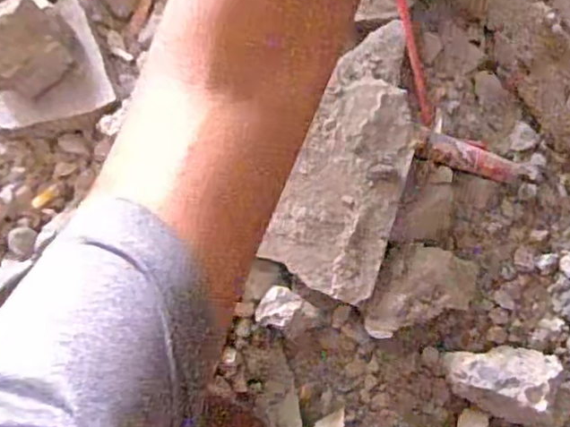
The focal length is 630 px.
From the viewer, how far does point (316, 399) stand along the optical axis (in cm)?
60.9

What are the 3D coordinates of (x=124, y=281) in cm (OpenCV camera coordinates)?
(-5.2, 2.4, 22.2)

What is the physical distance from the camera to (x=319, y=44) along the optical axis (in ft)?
0.966

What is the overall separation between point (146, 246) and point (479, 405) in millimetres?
477

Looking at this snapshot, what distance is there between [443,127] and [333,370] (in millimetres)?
262

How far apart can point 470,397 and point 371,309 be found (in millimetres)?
150

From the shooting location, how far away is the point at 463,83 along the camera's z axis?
630mm

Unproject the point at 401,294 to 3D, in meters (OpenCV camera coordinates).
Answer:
(0.108, 0.074, 0.573)

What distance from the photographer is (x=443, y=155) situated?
600mm

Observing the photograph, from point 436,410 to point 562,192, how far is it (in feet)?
0.848

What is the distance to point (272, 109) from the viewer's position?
27.6 centimetres

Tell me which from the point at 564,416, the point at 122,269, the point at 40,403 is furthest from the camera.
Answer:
the point at 564,416

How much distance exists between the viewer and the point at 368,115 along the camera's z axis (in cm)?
56.4

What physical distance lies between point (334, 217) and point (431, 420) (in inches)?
9.16

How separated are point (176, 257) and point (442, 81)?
463 mm

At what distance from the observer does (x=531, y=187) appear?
622mm

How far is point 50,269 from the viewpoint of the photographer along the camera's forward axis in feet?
0.784

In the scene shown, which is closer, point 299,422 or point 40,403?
point 40,403

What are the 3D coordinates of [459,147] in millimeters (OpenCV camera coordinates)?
(167, -64, 604)

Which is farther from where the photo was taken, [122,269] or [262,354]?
[262,354]

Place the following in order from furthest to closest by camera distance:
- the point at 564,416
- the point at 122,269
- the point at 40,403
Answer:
the point at 564,416
the point at 122,269
the point at 40,403

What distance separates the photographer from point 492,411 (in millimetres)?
598
